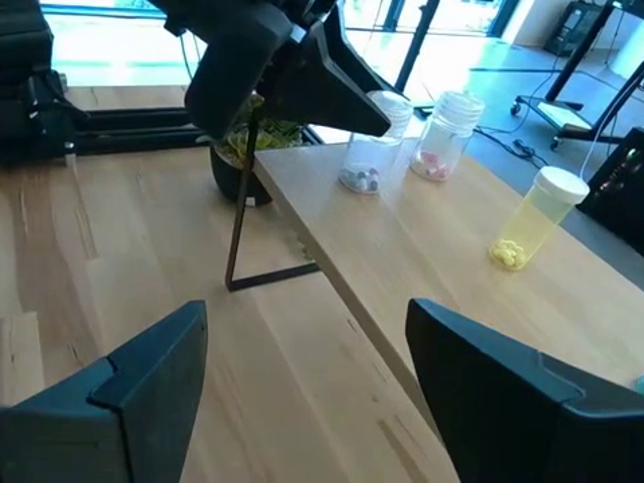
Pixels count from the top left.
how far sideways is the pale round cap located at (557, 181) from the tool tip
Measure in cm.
Right 14.1 cm

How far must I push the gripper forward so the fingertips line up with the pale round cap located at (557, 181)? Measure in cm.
13.4 cm

